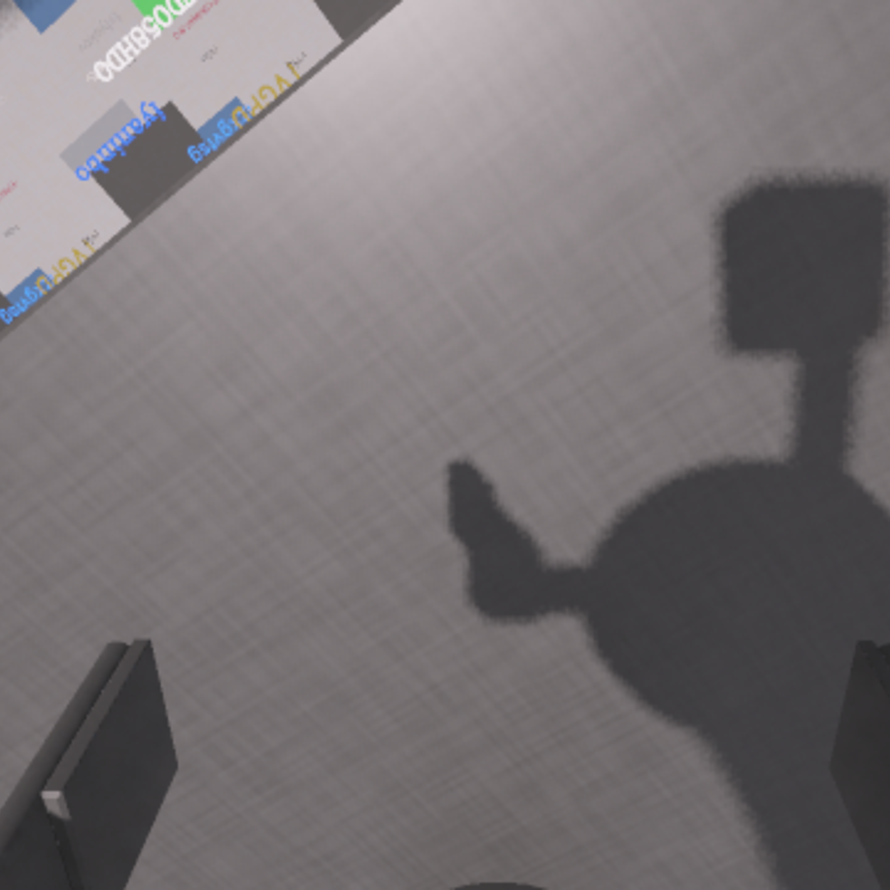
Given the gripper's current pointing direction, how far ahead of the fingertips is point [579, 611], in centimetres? 13.5 centimetres.
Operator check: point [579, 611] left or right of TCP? Right.
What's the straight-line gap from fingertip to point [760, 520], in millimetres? 163 millimetres.
